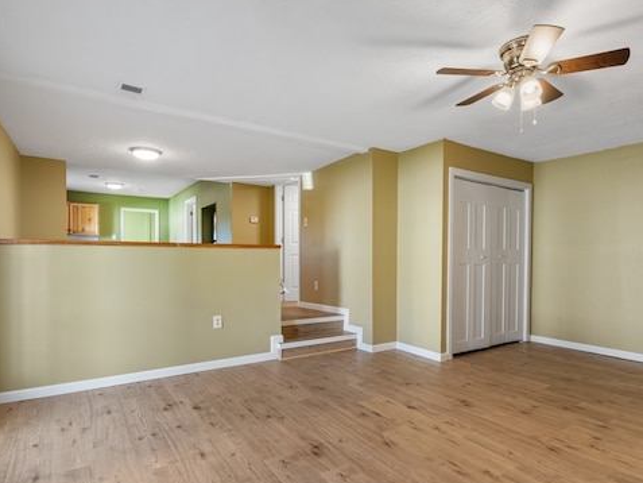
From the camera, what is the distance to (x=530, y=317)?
4.91 m

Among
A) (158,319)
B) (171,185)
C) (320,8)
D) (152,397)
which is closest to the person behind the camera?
(320,8)

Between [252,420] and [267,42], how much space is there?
241 cm

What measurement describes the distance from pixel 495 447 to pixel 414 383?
116 centimetres

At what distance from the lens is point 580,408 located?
2.65 metres

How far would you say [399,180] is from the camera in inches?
181

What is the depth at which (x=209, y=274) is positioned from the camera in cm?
384

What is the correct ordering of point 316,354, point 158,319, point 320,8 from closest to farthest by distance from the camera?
point 320,8 → point 158,319 → point 316,354

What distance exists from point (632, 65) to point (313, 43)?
2.07 m

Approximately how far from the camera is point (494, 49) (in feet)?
7.61

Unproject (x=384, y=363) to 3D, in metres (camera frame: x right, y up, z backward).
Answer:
(0.67, -1.29, -3.87)

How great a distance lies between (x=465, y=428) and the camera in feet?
7.74

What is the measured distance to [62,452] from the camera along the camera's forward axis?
2.17m

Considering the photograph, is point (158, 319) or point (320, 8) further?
point (158, 319)

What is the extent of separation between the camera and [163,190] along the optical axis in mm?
7897

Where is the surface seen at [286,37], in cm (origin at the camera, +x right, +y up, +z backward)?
(-19, 116, -227)

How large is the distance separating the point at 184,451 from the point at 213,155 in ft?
11.9

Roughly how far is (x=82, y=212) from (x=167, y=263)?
5.17 m

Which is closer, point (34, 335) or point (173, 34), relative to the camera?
point (173, 34)

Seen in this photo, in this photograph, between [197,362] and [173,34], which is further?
[197,362]

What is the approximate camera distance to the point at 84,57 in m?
2.58

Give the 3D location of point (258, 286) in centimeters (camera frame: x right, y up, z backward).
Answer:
(-67, -50, -408)

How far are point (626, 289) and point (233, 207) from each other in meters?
5.74
